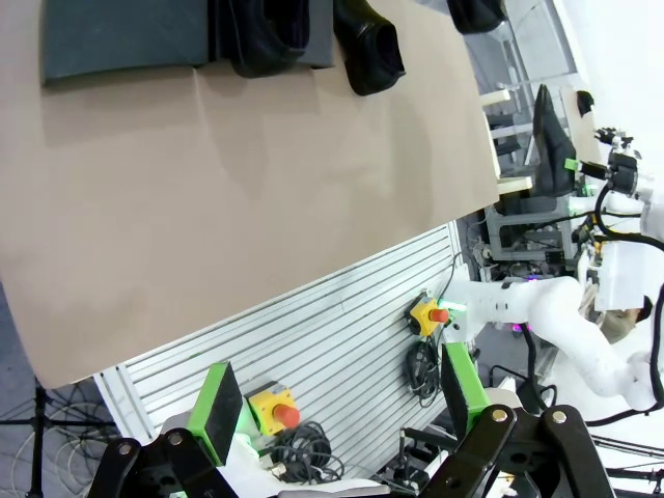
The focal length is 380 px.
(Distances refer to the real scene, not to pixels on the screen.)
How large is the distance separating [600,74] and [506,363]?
300.7cm

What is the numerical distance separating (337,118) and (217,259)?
0.338m

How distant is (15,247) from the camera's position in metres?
0.324

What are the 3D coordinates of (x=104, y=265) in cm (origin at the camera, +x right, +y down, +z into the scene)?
(-28.3, 1.3, 40.2)

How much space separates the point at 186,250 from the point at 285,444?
0.470 meters

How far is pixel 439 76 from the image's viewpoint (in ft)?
2.920

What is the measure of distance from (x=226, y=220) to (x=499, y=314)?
2.500ft

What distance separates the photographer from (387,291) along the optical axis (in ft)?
3.079

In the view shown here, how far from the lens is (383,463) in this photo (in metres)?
0.930

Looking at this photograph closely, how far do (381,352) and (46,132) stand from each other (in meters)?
0.845

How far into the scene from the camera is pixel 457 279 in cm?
108.9

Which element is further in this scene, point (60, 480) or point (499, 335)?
point (499, 335)

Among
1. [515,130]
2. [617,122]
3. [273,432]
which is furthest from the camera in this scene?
[617,122]

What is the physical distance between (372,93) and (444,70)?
37.2 centimetres

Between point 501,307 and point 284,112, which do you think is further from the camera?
point 501,307

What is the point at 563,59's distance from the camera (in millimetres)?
3067

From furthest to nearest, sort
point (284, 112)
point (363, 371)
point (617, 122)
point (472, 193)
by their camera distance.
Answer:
point (617, 122) > point (472, 193) > point (363, 371) > point (284, 112)

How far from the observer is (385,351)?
93.8 cm

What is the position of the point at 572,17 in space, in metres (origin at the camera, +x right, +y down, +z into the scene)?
(2.480, -2.487, 2.808)

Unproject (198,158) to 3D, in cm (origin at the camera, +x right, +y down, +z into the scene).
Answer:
(-18.8, -13.3, 48.5)

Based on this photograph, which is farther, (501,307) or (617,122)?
(617,122)

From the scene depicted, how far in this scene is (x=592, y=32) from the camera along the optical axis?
270.1 centimetres

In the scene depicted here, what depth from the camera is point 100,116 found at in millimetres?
390
